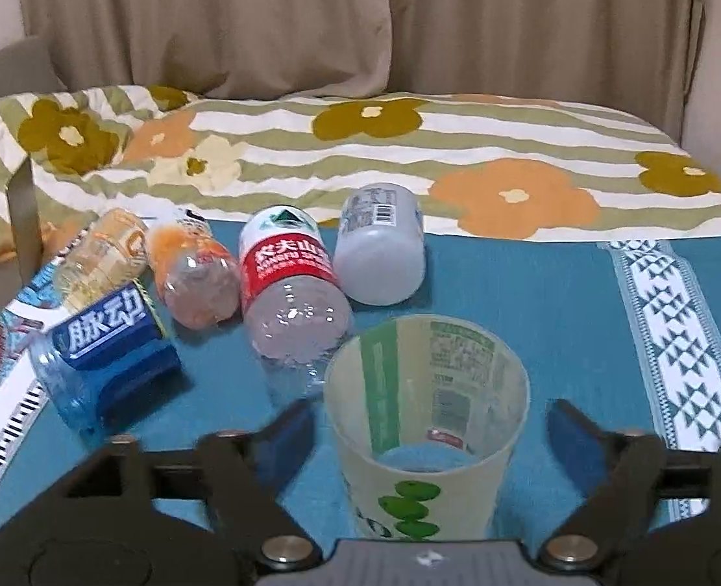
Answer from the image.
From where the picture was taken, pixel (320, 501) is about 8.8 inches away.
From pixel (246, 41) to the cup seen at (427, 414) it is 57.5 inches.
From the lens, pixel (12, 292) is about 28.0 inches away.
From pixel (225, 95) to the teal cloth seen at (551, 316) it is 58.7 inches.
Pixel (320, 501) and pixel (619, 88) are 57.2 inches apart.
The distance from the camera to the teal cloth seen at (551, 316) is 12.1 inches.
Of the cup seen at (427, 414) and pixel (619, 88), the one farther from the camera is pixel (619, 88).
